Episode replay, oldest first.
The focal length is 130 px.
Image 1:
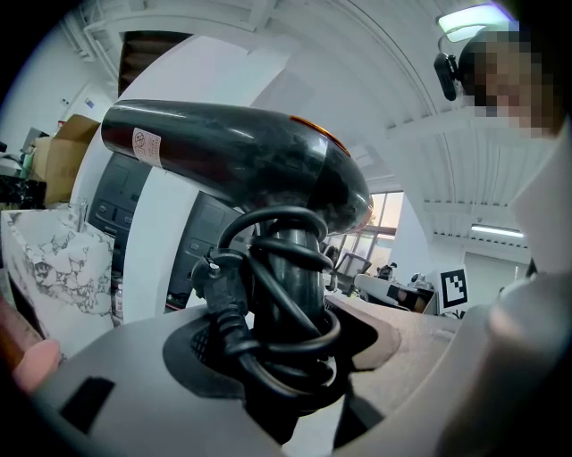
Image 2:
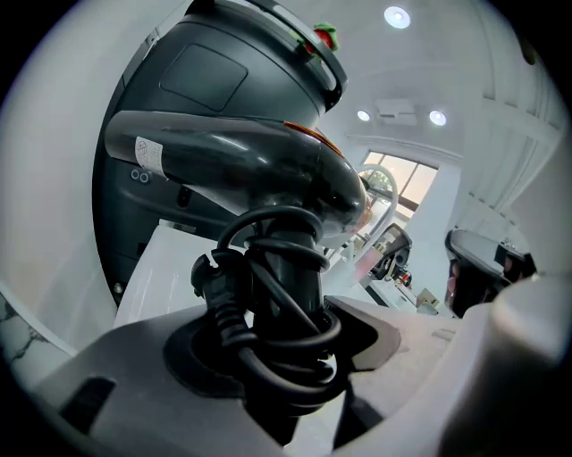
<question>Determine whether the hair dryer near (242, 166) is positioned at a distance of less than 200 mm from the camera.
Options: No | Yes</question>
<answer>Yes</answer>
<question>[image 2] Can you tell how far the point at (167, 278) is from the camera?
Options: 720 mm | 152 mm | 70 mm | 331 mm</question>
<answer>152 mm</answer>
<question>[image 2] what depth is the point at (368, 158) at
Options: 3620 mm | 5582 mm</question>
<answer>5582 mm</answer>
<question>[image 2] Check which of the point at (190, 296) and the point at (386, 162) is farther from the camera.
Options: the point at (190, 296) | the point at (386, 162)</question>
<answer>the point at (386, 162)</answer>
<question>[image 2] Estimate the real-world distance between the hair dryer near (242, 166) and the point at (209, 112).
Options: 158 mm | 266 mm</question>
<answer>266 mm</answer>
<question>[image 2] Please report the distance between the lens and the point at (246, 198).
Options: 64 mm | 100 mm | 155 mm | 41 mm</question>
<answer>100 mm</answer>
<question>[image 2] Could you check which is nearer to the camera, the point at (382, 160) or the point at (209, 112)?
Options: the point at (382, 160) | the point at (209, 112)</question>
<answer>the point at (209, 112)</answer>
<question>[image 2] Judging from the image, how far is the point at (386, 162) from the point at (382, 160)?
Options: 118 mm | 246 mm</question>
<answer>246 mm</answer>
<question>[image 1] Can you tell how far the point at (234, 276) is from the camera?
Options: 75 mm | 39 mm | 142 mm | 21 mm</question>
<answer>75 mm</answer>
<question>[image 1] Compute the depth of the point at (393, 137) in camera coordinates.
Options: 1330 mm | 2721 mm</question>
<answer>1330 mm</answer>
